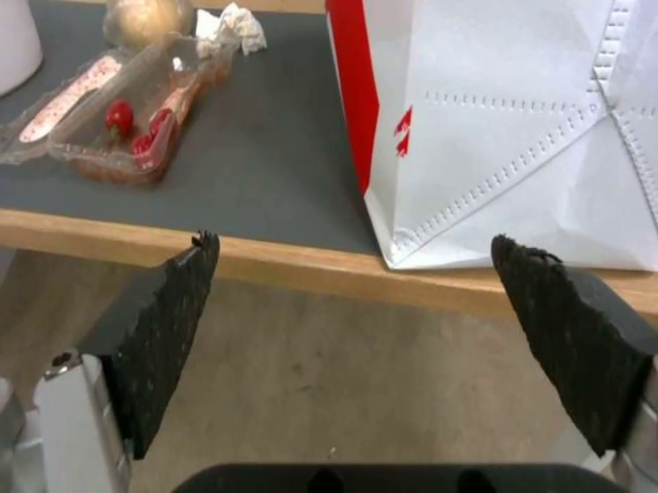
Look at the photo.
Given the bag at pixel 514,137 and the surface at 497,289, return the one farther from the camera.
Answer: surface at 497,289
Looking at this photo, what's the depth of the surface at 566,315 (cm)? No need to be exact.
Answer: 9
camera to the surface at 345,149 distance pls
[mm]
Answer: 333
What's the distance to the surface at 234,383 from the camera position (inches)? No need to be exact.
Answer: 41
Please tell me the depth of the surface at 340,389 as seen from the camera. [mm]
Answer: 1023
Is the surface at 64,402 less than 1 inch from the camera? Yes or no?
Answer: No
